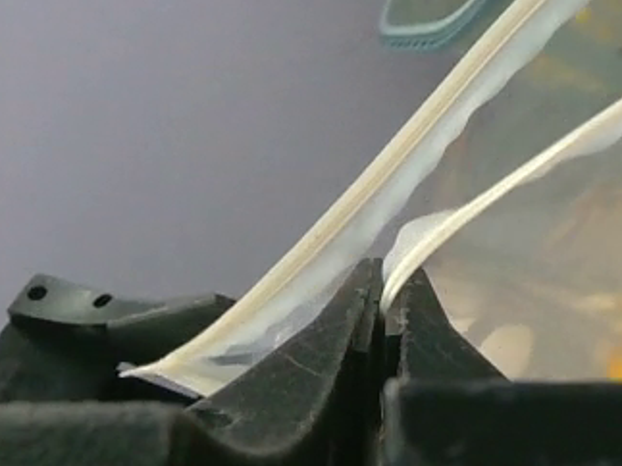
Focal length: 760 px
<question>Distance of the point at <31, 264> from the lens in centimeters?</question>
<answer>Approx. 74.3 cm.</answer>
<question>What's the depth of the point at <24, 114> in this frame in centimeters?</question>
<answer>Approx. 70.4 cm.</answer>
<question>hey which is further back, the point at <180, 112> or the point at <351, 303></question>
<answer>The point at <180, 112>.</answer>
